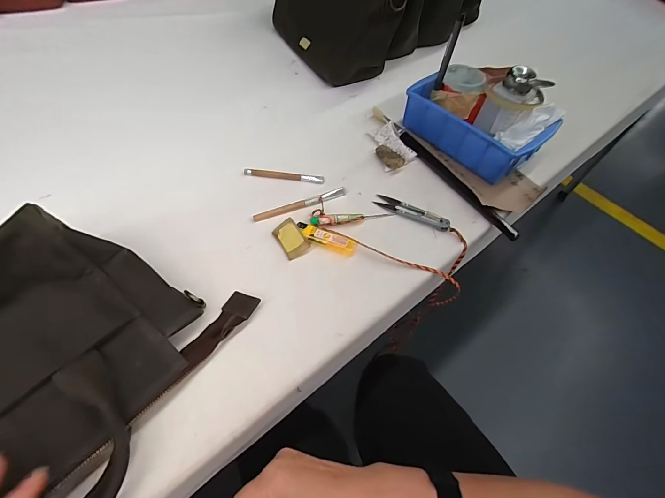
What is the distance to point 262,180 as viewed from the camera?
0.481m

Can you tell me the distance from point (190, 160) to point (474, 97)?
0.425 m

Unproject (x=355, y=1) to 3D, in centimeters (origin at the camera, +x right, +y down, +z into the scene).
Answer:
(3.8, -40.0, 55.9)

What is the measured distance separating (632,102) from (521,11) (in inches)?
29.81

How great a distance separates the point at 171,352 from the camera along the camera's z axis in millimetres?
319

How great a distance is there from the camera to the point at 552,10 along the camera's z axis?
1.062 m

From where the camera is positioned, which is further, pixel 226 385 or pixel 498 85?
pixel 498 85

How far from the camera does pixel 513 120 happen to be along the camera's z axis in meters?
0.500

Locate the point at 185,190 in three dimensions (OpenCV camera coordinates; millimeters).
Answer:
(-200, -80, 470)

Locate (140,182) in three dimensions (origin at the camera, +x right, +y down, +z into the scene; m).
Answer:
(-0.263, -0.092, 0.474)

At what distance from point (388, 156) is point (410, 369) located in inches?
14.49

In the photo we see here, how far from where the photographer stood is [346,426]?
1.896 feet

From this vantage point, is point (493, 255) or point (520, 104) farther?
point (493, 255)

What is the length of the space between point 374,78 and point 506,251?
3.100 ft

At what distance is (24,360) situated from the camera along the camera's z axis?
278 millimetres

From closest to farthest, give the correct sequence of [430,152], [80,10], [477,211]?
[477,211] < [430,152] < [80,10]

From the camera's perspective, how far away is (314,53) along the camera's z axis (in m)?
0.643

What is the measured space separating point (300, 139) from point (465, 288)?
1321mm

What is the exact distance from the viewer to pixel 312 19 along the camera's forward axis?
635 millimetres

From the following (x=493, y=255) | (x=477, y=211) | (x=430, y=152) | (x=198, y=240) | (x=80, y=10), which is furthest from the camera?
(x=493, y=255)

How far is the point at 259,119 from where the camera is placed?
0.562 metres

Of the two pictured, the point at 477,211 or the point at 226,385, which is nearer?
the point at 226,385

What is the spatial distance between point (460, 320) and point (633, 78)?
4.271 feet
